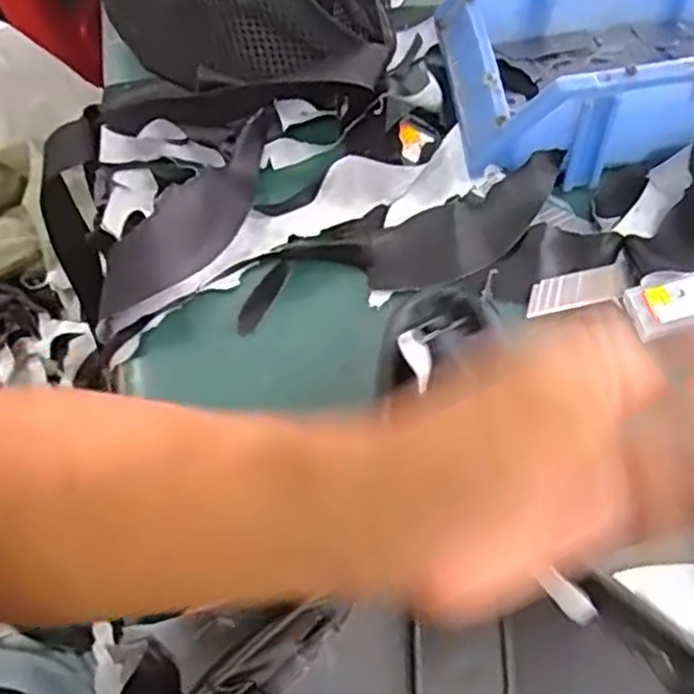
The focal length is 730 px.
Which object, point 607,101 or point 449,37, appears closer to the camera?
point 607,101

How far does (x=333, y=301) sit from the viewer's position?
358mm

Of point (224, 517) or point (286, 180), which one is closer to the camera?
point (224, 517)

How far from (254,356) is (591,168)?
0.639 feet

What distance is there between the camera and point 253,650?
0.758 feet

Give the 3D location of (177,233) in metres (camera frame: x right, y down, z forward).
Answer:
(-0.082, -0.057, 0.362)

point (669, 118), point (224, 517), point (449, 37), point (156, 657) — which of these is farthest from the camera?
point (449, 37)

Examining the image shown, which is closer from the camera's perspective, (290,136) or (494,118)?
(494,118)

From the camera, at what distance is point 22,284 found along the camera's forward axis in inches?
31.43

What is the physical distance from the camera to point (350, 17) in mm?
400

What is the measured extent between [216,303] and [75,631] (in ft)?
0.75

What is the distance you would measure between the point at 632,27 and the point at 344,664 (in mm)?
375

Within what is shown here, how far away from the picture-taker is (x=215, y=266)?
0.37m

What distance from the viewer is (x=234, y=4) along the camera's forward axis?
1.263 ft

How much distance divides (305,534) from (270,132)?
0.25 m

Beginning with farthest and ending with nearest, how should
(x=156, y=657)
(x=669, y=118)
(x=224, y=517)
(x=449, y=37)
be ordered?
(x=449, y=37)
(x=669, y=118)
(x=156, y=657)
(x=224, y=517)

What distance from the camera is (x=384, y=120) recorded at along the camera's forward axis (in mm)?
383

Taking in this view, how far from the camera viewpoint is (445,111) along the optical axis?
38.2 centimetres

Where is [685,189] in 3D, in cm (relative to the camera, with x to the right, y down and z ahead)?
(17.4, -8.1, 35.1)

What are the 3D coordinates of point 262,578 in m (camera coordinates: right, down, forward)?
(-0.024, 0.068, 0.227)

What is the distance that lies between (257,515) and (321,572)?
0.03 meters

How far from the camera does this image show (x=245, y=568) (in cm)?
22.7

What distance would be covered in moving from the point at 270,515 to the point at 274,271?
0.18 meters
